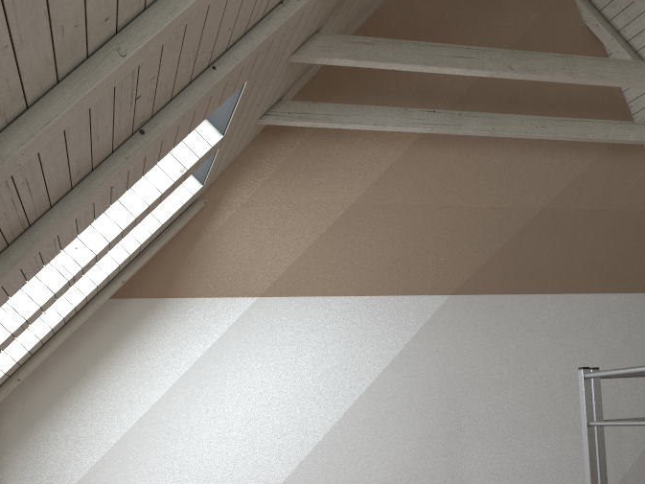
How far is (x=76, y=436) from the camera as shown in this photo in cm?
378

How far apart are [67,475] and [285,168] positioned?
66.4 inches

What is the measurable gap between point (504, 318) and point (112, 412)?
2.05 meters

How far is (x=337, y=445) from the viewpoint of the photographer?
4.06m

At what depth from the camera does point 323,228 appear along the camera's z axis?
4.04 meters

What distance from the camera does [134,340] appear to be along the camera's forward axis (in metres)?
3.93

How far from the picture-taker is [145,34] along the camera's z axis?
140 centimetres

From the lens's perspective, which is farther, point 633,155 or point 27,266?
point 633,155

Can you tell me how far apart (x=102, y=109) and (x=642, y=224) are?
3.53m

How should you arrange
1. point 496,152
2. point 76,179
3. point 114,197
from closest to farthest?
point 76,179 → point 114,197 → point 496,152

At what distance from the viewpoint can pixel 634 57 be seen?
386 centimetres

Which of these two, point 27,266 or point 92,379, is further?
point 92,379

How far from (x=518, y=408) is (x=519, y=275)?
2.31 feet

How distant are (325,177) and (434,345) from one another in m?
1.05

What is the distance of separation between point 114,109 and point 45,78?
41cm

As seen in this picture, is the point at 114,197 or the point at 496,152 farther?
the point at 496,152

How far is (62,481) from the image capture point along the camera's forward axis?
3.72 meters

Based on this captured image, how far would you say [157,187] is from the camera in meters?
2.96

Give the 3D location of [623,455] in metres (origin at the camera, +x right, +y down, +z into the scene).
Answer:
(1.65, 1.16, 4.43)

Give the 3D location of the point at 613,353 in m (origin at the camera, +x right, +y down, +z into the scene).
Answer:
(1.61, 0.61, 4.54)

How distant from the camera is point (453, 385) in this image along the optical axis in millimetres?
4271

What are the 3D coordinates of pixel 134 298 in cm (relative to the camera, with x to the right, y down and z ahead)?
(-87, 27, 397)

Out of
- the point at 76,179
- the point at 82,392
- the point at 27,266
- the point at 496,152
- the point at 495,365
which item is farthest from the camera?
the point at 495,365
